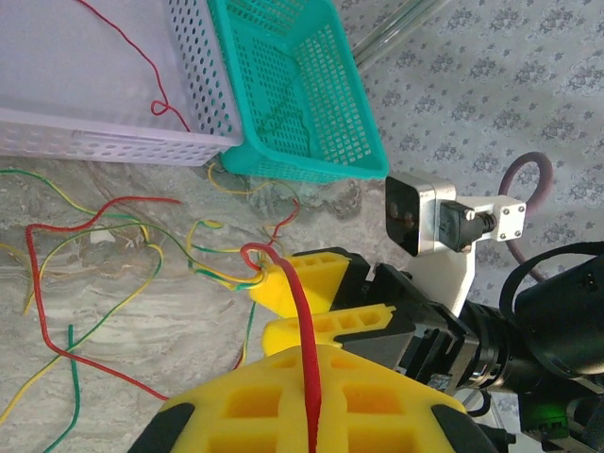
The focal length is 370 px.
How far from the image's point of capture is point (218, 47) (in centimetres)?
42.5

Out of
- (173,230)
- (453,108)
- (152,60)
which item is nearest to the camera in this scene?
(173,230)

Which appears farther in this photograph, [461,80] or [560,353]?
[461,80]

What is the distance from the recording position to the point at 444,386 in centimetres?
18.7

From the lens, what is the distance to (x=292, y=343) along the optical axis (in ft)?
0.563

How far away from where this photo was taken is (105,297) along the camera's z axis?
13.06 inches

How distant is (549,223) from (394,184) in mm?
587

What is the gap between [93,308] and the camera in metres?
0.323

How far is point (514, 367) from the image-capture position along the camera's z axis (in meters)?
0.228

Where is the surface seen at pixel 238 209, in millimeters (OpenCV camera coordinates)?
(-87, -22, 472)

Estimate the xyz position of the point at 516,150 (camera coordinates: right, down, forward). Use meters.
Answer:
(0.393, -0.143, 0.687)

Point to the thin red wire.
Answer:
(304, 340)

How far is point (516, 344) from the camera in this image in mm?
228

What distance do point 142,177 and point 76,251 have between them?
105mm

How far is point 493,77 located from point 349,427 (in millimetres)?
802

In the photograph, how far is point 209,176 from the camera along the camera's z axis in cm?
45.9

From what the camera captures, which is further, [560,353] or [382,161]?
[382,161]

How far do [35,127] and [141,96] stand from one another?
17.0 cm
